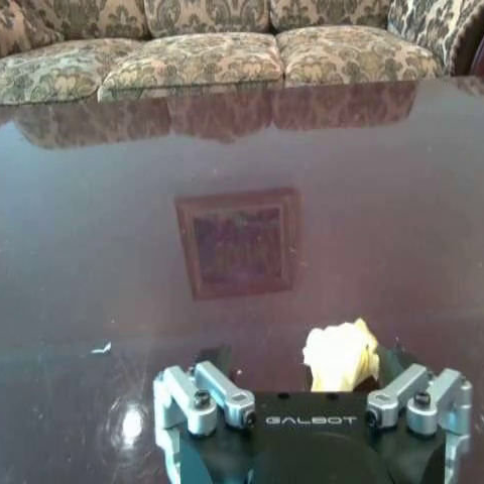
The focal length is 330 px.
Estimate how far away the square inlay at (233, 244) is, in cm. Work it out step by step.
Actual span ≈ 12.2 cm
Opposite edges: (184, 249), (298, 238)
Span in pixels = √((298 - 184)² + (249 - 238)²) = 115 px
Depth = focal length · actual span / span in pixels = 330 · 12.2 / 115 = 35.0 cm
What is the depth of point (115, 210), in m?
0.404
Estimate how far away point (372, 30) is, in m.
1.365
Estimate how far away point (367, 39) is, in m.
1.201
